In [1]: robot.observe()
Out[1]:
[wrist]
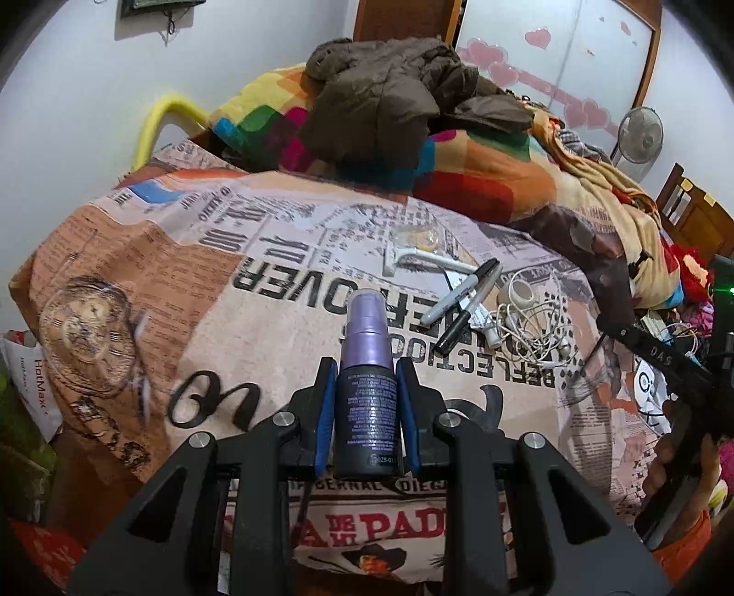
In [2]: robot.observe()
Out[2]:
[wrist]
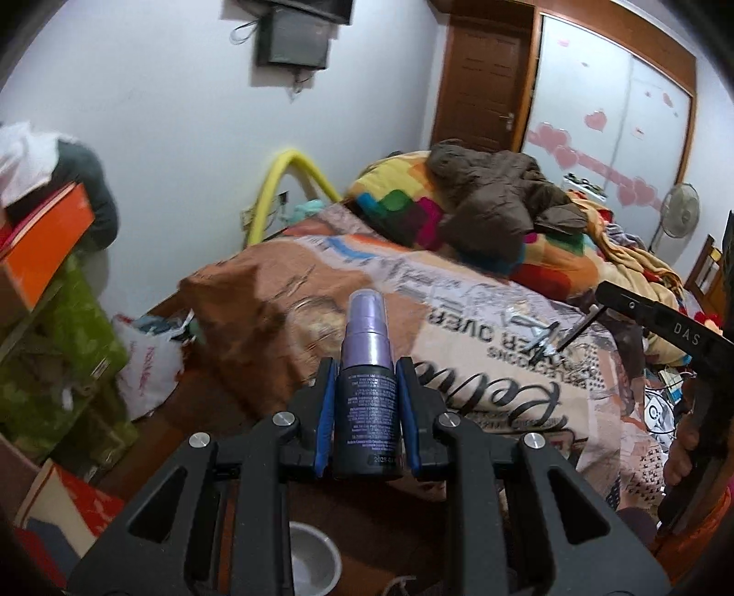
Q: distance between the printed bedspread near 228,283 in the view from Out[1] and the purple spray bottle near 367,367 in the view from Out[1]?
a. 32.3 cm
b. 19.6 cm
b.

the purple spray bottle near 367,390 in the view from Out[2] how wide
2.3 cm

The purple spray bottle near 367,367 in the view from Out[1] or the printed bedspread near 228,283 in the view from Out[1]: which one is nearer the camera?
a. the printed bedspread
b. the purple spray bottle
b.

